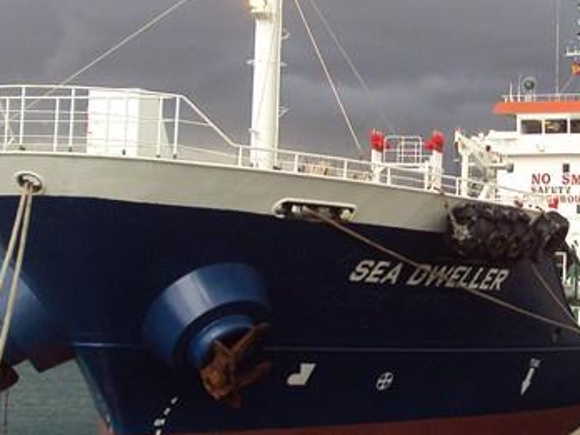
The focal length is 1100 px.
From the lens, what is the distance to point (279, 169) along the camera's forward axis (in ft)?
42.0

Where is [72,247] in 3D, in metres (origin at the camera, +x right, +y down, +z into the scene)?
(-2.27, 0.31, 11.89)

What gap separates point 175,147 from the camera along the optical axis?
39.4 ft

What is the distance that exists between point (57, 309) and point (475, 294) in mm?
5272

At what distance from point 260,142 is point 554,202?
7375 millimetres

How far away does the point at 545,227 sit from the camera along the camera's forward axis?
14477mm

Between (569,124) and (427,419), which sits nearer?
(427,419)

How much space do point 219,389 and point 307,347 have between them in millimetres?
1679

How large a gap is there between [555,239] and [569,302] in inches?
169

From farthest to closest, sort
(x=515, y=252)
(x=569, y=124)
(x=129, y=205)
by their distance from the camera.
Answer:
(x=569, y=124), (x=515, y=252), (x=129, y=205)

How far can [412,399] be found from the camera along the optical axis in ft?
45.8

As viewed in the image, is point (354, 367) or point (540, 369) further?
point (540, 369)

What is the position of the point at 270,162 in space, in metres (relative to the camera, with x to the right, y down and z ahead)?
(-0.21, -0.63, 12.60)

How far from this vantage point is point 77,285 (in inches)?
474

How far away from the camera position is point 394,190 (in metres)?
12.8

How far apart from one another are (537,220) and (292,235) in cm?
373

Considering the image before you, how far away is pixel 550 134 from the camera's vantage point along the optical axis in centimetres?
2681

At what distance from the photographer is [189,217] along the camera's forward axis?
11845mm

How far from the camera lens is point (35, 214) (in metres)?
12.0

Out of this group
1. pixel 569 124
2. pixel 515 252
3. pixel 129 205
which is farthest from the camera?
pixel 569 124

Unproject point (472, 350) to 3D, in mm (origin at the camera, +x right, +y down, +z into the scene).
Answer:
(2448, 1794, 14646)

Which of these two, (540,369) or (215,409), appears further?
(540,369)

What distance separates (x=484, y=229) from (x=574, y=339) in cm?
493
